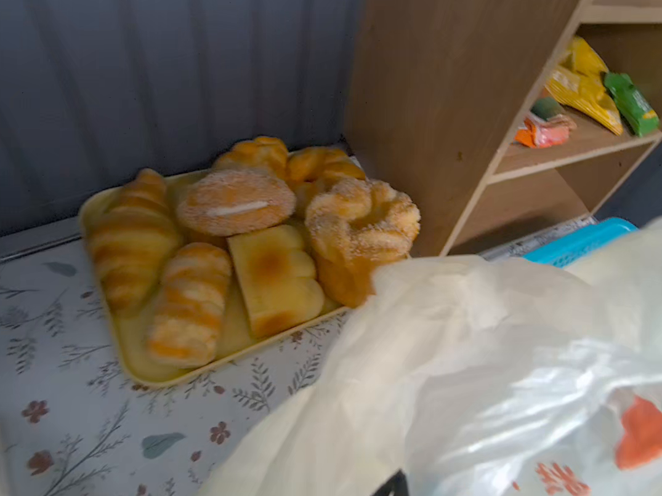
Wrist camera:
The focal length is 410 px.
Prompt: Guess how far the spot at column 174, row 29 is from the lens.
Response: 42.3 cm

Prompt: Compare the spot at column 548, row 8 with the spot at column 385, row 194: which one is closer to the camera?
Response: The spot at column 548, row 8

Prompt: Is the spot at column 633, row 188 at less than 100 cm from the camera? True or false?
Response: True

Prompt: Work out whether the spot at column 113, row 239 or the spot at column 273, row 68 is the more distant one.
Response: The spot at column 273, row 68

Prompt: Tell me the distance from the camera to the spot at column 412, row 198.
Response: 48.8 cm

